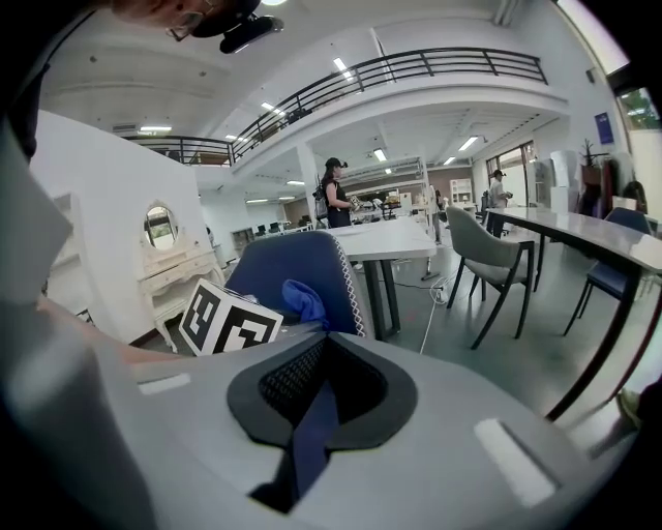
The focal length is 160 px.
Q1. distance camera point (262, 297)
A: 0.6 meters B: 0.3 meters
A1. B: 0.3 meters

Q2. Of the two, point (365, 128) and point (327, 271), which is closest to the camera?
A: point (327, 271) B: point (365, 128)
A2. A: point (327, 271)

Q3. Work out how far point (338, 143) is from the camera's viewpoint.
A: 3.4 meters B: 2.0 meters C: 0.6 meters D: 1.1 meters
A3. A: 3.4 meters

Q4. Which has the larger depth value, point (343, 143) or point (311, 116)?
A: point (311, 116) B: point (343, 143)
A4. B: point (343, 143)

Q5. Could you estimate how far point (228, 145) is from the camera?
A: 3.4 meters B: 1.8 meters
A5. A: 3.4 meters

